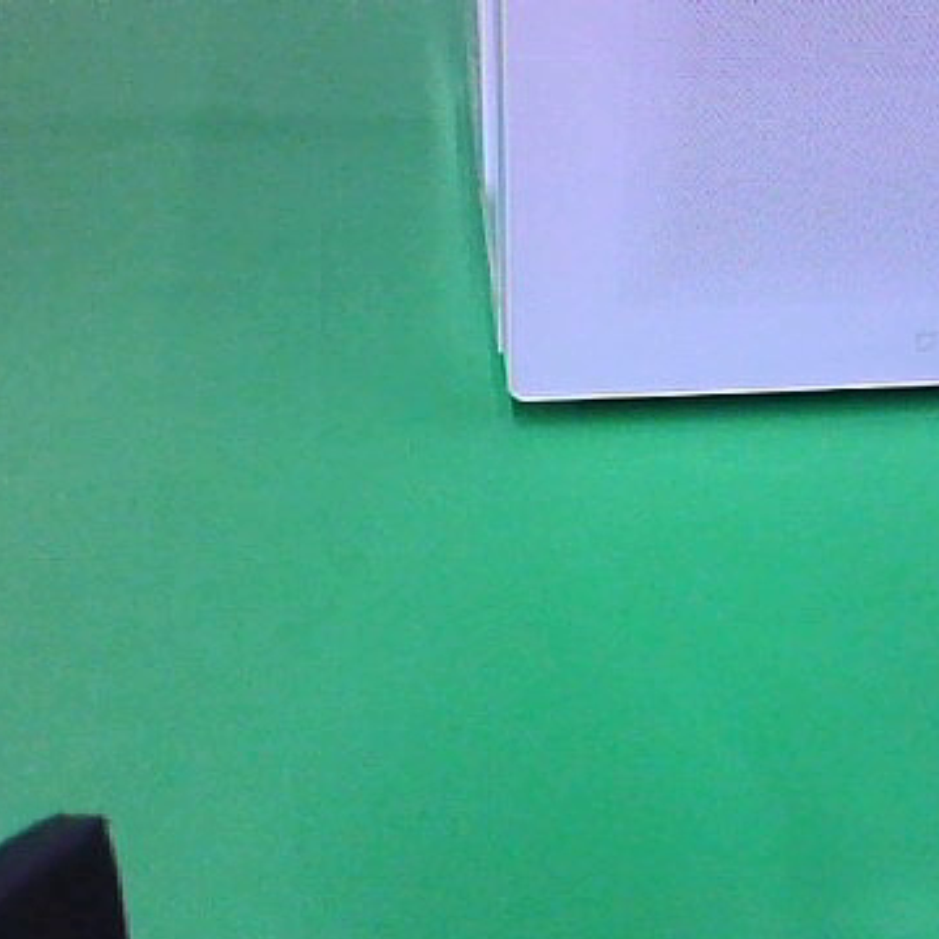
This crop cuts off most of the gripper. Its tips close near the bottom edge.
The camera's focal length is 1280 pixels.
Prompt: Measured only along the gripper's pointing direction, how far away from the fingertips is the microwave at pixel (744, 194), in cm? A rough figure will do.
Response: 35 centimeters in the pointing direction.

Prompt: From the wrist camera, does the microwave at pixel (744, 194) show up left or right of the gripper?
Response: Going by the photo, right.

